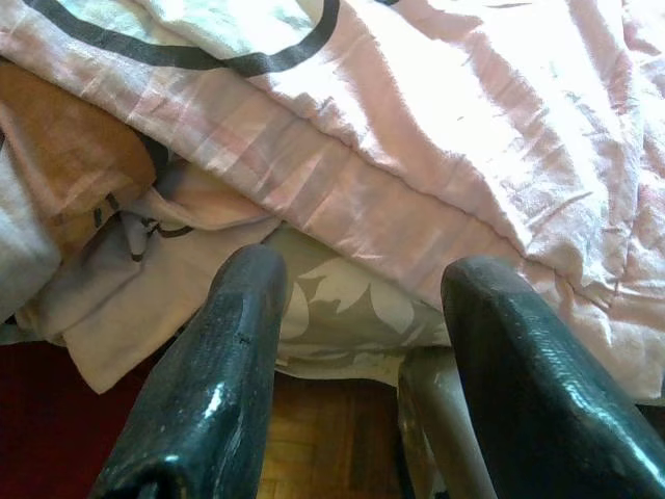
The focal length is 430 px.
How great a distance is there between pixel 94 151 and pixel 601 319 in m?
0.270

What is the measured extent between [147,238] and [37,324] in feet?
0.238

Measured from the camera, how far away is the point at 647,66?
25.6 centimetres

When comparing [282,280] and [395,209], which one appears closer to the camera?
[282,280]

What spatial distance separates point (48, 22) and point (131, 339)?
16.6 cm

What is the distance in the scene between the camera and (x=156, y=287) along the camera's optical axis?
0.799 ft

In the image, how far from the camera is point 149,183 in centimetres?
20.9

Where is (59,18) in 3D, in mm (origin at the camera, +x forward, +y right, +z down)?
(176, -115, -99)

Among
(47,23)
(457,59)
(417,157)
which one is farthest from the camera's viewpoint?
(457,59)

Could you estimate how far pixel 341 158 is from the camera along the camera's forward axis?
22.3 cm

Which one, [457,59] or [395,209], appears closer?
[395,209]

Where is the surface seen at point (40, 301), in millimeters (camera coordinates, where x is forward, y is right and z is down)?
(215, -151, 26)

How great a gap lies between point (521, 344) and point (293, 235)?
7.35 inches

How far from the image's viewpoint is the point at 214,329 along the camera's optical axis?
0.064 metres

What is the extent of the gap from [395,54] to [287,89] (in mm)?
74

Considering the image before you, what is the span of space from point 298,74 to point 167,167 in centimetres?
8.3

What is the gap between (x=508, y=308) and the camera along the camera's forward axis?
0.233 ft

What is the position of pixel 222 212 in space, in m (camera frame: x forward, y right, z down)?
(0.227, -0.060, -0.021)

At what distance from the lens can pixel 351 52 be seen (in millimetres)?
228

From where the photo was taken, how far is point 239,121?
0.206 m

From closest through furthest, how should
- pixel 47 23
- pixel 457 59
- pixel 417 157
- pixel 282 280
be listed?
pixel 282 280 → pixel 47 23 → pixel 417 157 → pixel 457 59

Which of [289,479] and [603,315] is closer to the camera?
[603,315]

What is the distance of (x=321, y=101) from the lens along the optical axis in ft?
0.706
